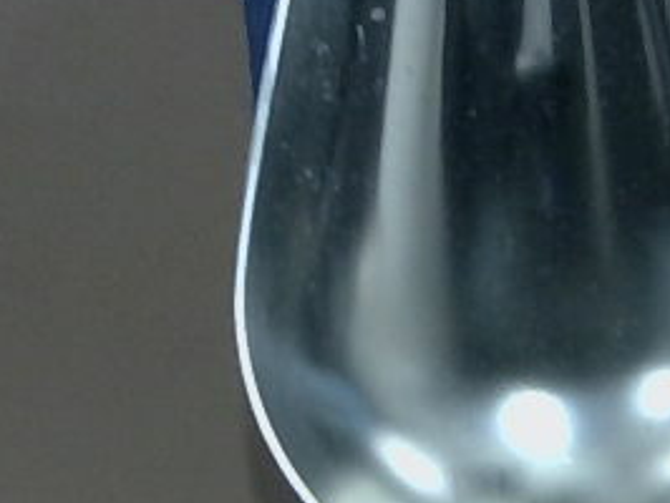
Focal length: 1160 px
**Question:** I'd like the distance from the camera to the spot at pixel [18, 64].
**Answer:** Around 22.4 cm

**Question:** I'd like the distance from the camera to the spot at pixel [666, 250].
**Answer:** Around 16.7 cm

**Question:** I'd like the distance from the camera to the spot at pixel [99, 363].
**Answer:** Around 22.9 cm

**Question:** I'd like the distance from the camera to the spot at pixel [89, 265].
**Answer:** Around 22.7 cm

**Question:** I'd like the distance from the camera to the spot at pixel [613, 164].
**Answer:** Around 16.7 cm

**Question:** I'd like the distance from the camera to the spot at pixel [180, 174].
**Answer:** Around 22.4 cm

